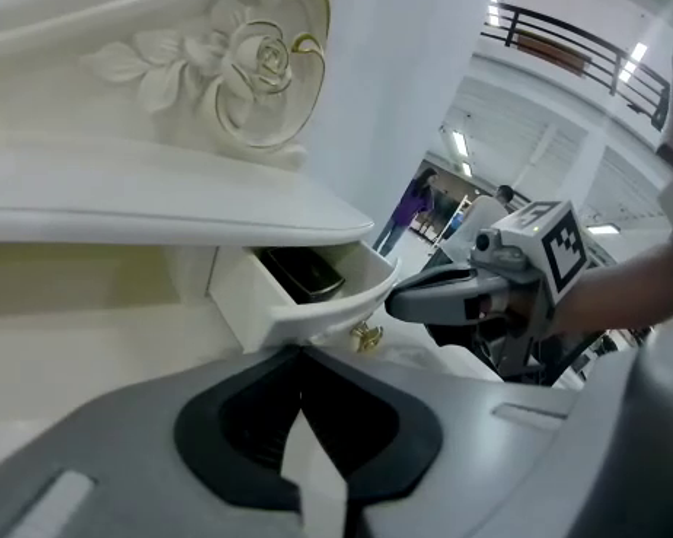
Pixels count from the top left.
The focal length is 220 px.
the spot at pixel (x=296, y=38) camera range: 14 cm
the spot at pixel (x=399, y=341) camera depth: 26 cm
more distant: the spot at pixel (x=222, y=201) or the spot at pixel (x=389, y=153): the spot at pixel (x=389, y=153)
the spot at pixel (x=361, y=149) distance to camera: 38 cm
